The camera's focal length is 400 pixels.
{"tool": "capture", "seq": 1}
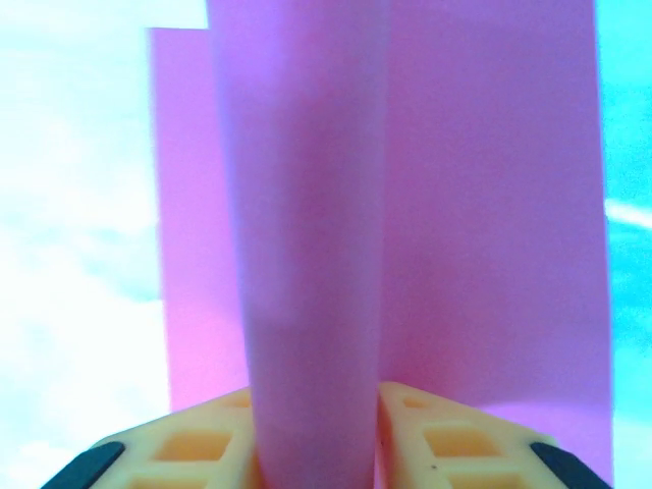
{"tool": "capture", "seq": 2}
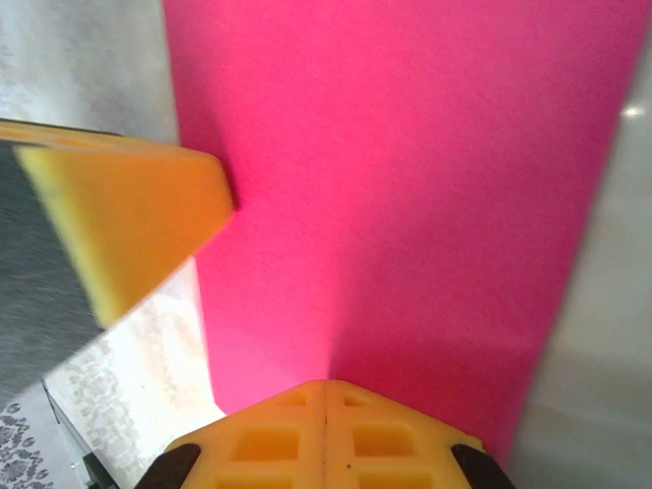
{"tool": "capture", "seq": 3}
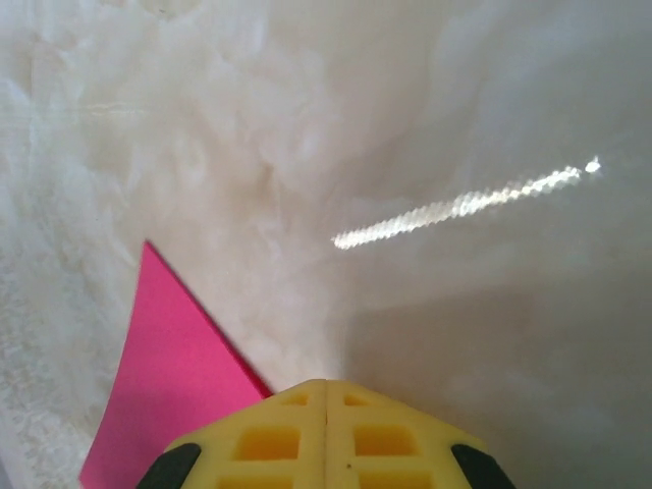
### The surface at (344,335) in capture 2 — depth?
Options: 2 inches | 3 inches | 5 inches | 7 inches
3 inches

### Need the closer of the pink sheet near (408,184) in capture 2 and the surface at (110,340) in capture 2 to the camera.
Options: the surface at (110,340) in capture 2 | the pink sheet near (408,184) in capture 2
the pink sheet near (408,184) in capture 2

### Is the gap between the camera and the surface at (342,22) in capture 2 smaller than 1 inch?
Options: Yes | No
No

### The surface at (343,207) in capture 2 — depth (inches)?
3 inches.

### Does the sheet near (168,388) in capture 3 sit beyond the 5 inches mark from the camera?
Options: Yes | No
Yes

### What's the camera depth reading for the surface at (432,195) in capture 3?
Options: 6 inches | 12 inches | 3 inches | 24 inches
3 inches

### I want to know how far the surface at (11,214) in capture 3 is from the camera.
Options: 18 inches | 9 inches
9 inches

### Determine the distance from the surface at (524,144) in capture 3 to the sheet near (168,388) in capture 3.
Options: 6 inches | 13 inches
6 inches

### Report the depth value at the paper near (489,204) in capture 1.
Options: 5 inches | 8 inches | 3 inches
3 inches

